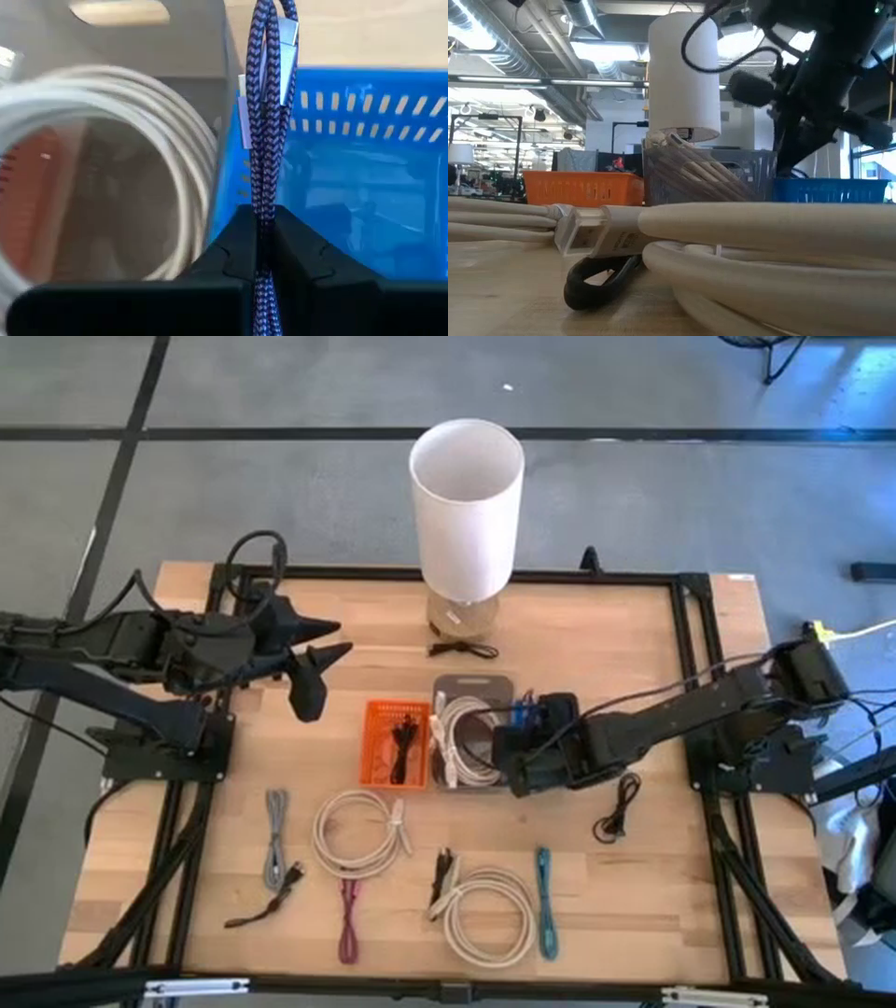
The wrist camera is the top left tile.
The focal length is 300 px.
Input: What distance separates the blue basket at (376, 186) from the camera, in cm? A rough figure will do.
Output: 16cm
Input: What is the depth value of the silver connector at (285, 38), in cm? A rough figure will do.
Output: 9cm
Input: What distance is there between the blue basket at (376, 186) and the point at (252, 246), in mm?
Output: 114mm
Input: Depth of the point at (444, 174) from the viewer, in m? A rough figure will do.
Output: 0.15m
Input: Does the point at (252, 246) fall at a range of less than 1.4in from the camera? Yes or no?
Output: No
